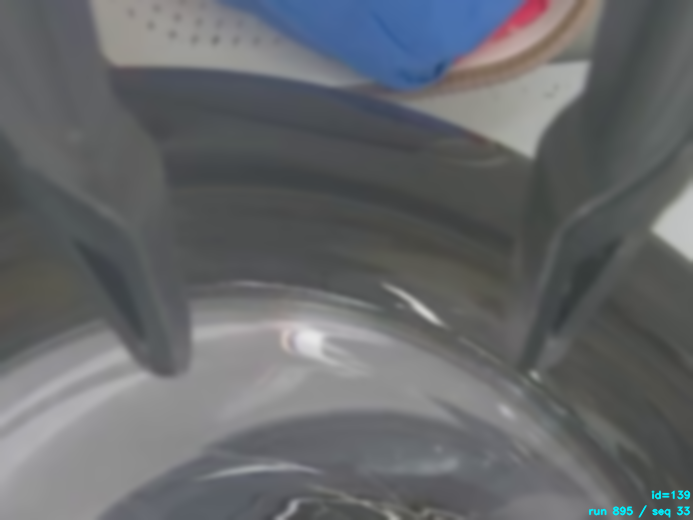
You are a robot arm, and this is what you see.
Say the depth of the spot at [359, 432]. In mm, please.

415 millimeters.

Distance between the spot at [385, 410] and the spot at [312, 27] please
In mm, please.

212 millimeters.

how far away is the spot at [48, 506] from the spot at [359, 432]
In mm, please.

168 millimeters.

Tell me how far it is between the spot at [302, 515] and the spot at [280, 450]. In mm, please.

37 millimeters.

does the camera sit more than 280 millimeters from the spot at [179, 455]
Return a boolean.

True

